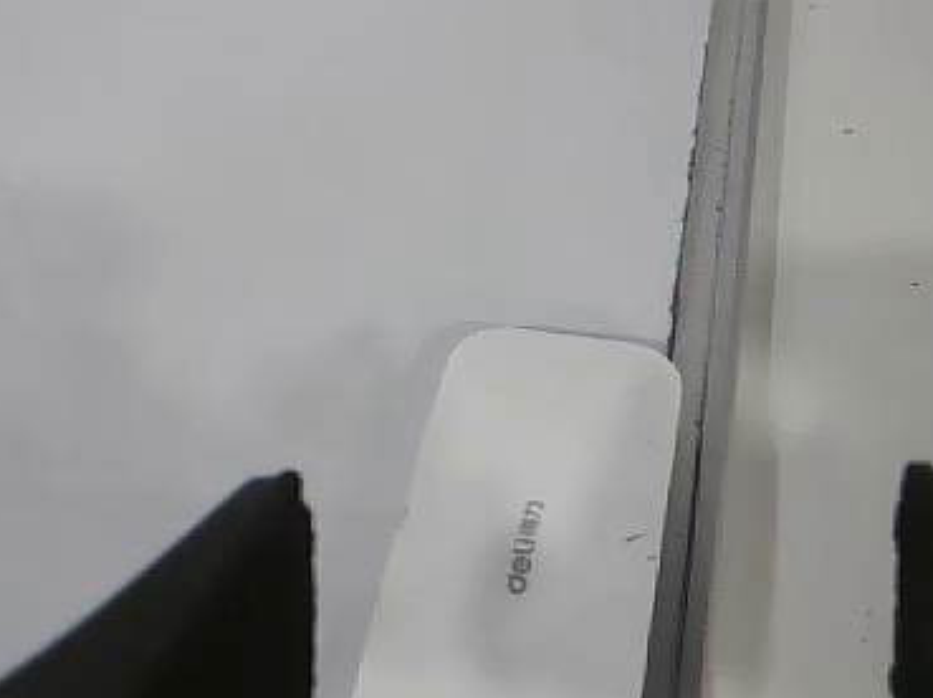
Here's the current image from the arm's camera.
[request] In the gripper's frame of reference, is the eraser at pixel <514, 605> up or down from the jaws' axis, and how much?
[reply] down 10.8 cm
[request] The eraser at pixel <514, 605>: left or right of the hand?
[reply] left
